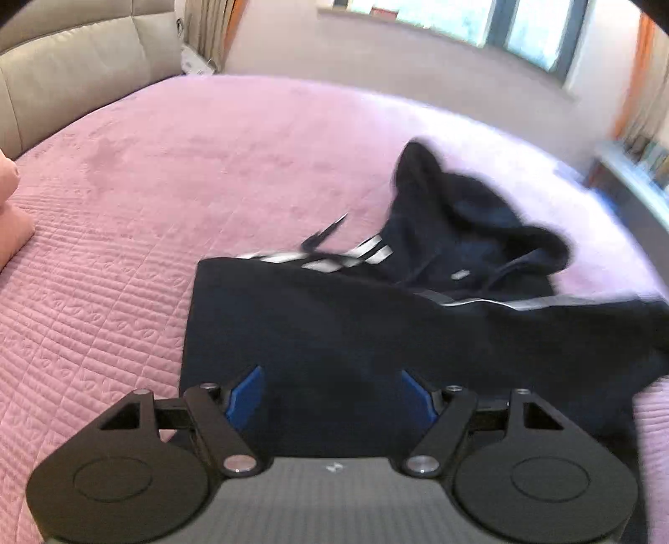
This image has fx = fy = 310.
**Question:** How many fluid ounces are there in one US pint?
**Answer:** 16 US fluid ounces

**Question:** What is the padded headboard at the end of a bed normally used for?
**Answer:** It is normally used to support a person's back or head when sitting up in bed.

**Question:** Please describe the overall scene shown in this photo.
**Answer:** The photo shows a bed with a pink quilted cover and a beige padded headboard, with a dark hooded garment lying on top of it. A two-fingered black gripper with blue parts is visible in the foreground. A window and some curtains can be seen in the background.

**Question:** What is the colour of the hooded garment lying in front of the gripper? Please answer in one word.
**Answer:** Black

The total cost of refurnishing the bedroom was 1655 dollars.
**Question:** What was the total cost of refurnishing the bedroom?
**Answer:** The total cost of refurnishing the bedroom was 1655 dollars.

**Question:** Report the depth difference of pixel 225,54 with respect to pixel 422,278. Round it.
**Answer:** Approximately 4 ft.

